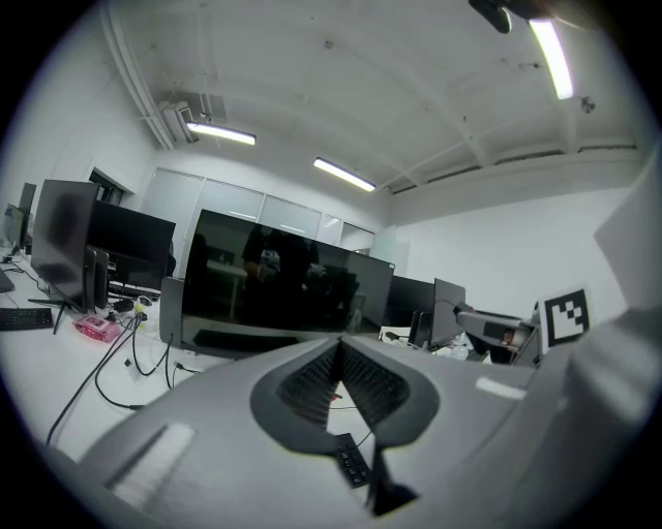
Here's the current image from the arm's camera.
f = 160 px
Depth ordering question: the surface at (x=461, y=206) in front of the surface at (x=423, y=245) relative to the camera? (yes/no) Yes.
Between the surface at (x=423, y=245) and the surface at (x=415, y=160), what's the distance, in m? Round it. 1.7 m.
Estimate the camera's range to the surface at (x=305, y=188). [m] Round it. 2.9 m.
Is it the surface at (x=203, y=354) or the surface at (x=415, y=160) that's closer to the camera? The surface at (x=203, y=354).
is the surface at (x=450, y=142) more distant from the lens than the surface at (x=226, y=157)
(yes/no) No.
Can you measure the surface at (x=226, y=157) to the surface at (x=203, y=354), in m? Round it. 3.4 m.
